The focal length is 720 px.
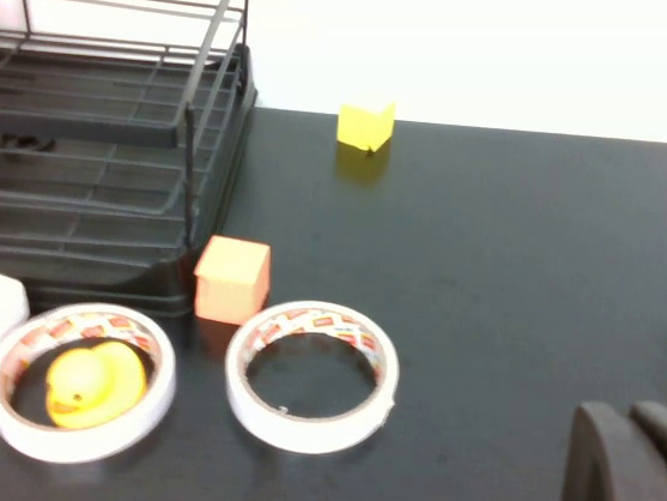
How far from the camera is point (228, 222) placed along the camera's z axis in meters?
0.515

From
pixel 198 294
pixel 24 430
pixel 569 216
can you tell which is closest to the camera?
pixel 24 430

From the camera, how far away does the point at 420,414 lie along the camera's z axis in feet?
1.317

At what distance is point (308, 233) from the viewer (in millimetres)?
512

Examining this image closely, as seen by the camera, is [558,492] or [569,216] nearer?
[558,492]

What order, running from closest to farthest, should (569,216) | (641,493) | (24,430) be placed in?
(641,493) → (24,430) → (569,216)

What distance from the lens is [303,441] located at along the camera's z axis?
37.2 centimetres

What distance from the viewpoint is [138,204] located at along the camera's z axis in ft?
1.660

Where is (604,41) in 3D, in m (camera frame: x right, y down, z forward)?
(0.231, -0.179, 0.629)

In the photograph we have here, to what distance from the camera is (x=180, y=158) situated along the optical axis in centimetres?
55.1

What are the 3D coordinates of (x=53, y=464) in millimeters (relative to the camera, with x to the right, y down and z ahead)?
(-137, 104, 356)

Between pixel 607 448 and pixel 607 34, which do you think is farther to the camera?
pixel 607 34

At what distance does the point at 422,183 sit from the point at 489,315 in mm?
144

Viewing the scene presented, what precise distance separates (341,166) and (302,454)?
27.0 centimetres

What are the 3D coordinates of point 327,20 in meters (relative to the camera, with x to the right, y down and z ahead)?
(-0.005, -0.196, 0.627)

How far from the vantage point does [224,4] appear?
19.53 inches

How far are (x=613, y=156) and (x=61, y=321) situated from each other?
1.517 feet

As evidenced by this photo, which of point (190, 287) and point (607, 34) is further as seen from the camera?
point (607, 34)

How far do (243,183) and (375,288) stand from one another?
143 millimetres

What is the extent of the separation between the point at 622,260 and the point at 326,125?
10.28 inches

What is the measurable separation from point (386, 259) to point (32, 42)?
1.293 ft

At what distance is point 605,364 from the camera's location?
1.455 feet

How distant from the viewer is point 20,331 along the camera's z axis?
0.398 meters
